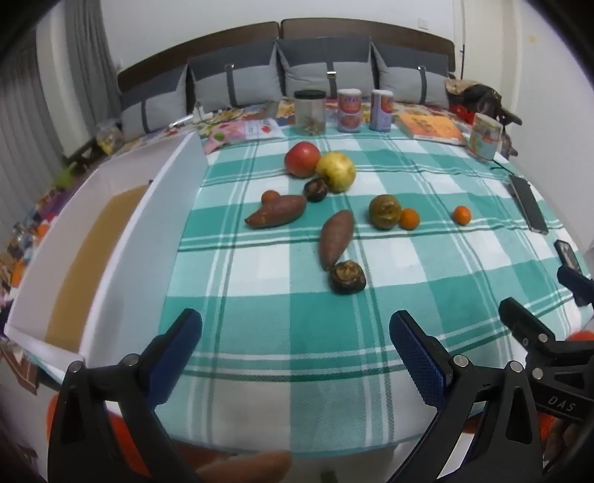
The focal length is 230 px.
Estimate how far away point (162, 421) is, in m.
0.159
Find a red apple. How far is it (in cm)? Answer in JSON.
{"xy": [302, 158], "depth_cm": 37.8}
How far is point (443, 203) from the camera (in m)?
0.341
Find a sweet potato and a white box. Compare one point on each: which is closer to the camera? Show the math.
Sweet potato: at (281, 210), depth: about 31.7 cm
White box: at (124, 314), depth: about 17.7 cm
Compare the depths: 17.7 < 31.7
Answer: white box
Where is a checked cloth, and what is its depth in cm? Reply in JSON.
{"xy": [296, 366], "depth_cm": 20.1}
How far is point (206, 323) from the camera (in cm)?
23.9
